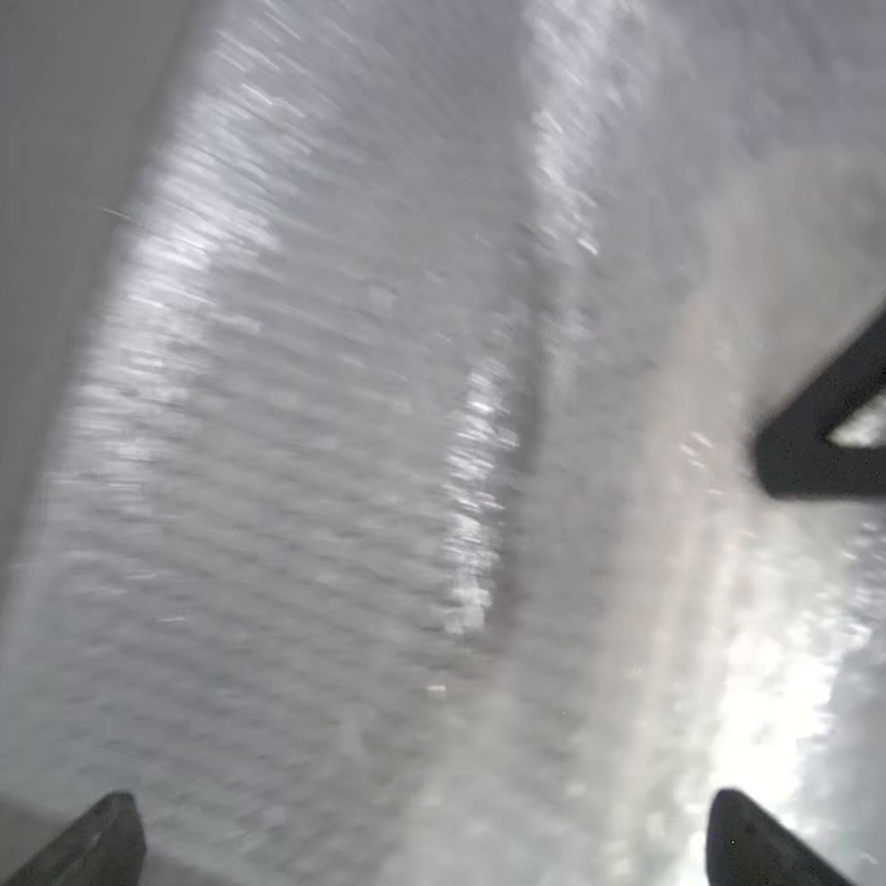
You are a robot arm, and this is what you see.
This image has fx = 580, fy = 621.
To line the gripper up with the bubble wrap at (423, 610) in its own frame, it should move 1 cm to the right and 3 cm down.
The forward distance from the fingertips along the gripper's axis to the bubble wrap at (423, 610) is 9 cm.
